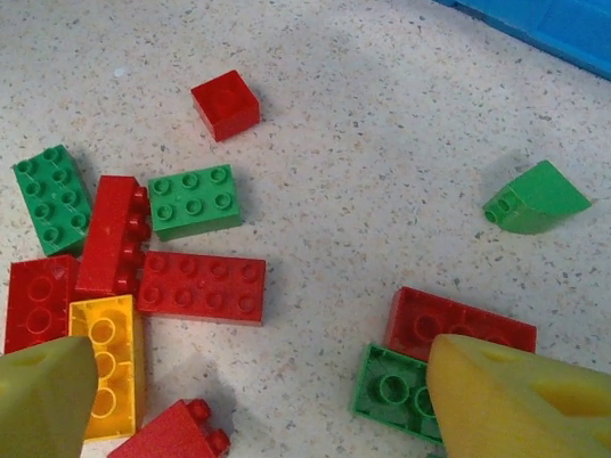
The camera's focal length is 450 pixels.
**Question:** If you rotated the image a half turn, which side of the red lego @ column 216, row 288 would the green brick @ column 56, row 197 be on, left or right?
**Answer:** right

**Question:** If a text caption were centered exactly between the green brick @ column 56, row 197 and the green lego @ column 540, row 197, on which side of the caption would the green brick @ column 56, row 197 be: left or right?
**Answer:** left

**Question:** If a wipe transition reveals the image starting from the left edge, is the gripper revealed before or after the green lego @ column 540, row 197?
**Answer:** before

